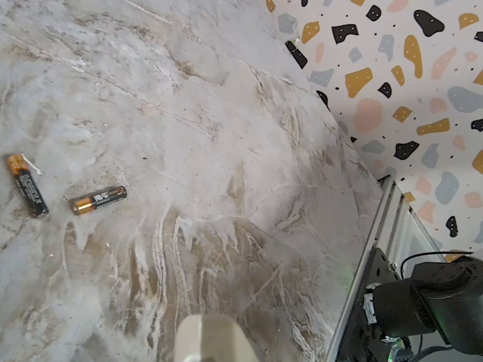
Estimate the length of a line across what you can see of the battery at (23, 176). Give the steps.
True size: about 4.3 cm
Edge pixels: (14, 155), (41, 215)
Apparent size = sqrt((41 - 14)^2 + (215 - 155)^2) = 66 px
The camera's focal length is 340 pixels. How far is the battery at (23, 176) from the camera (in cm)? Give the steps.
Distance from the camera = focal length * true size / apparent size = 340 * 4.3 / 66 = 22.2 cm
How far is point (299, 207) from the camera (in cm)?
43.4
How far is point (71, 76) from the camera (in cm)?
29.2
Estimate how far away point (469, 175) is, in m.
0.608
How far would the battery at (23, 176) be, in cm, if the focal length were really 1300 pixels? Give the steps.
Distance from the camera = focal length * true size / apparent size = 1300 * 4.3 / 66 = 84.7 cm
